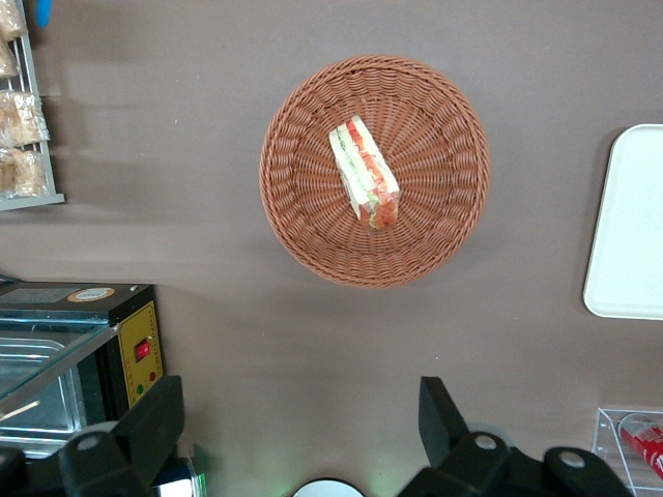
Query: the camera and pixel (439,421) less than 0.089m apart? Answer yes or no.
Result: no
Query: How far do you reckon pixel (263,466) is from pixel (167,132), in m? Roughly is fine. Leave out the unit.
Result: 0.58
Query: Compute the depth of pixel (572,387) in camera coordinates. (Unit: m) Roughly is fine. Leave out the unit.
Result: 0.62
